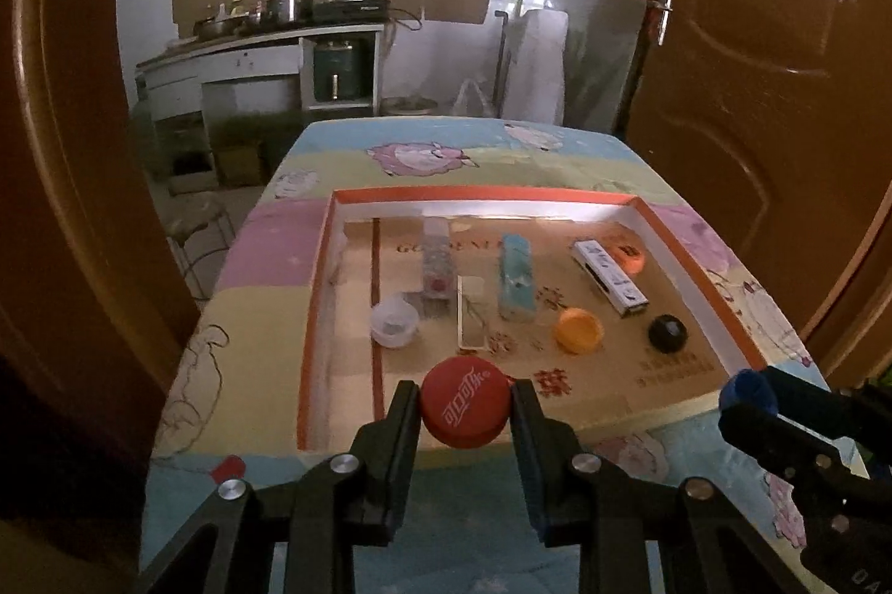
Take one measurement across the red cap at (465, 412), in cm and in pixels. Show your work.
Physical size: about 3.0 cm
Edges: (465, 355), (465, 448)
Size in the image = 448 - 355 = 93 px
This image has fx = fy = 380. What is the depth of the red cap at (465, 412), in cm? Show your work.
Depth = focal length * physical size / size in the image = 380 * 3.0 / 93 = 12.3 cm
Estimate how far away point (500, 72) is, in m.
1.773
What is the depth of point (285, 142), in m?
1.591
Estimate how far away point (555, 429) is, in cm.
9.5
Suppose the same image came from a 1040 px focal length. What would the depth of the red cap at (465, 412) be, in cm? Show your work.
Depth = focal length * physical size / size in the image = 1040 * 3.0 / 93 = 33.5 cm
